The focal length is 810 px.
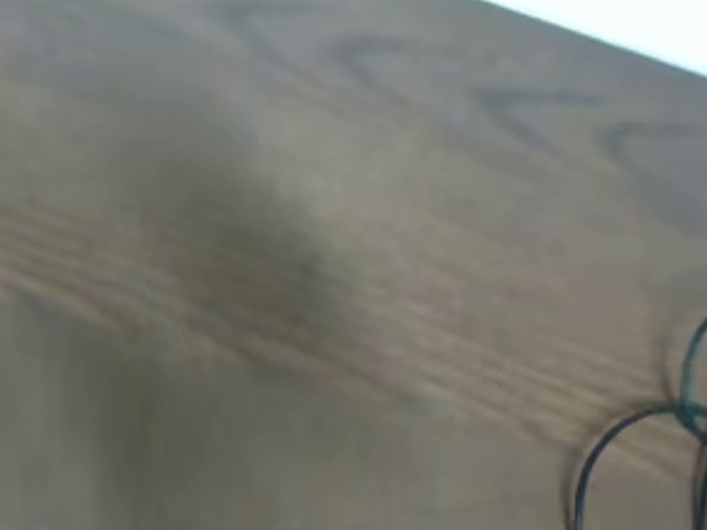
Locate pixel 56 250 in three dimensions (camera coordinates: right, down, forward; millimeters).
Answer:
(-169, -9, 446)

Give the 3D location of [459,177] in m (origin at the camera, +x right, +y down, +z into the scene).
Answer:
(0.069, -0.058, 0.563)

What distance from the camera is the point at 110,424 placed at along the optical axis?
40.9cm

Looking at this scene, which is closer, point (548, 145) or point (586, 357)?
point (586, 357)

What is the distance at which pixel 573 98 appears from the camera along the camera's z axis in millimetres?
633

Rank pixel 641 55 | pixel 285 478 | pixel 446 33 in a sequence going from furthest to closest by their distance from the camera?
pixel 641 55 → pixel 446 33 → pixel 285 478

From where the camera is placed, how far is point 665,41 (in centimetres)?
67.7

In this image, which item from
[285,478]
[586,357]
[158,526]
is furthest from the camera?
[586,357]

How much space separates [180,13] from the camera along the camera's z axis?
555 millimetres

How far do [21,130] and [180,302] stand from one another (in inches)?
5.72

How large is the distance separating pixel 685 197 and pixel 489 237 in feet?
0.56

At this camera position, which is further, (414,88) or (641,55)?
(641,55)

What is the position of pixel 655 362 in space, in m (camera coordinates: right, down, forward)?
(0.193, 0.064, 0.540)

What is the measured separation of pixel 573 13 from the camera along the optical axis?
66.2 cm

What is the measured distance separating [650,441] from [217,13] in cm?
39.8

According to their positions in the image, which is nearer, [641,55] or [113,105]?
[113,105]

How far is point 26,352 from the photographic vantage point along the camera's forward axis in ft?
1.35

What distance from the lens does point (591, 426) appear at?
0.50 metres

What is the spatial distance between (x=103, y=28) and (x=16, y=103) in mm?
84

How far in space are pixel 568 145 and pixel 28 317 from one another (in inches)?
15.52

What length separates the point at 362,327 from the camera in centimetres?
48.5

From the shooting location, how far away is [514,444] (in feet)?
1.57

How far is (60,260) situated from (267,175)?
0.14 metres
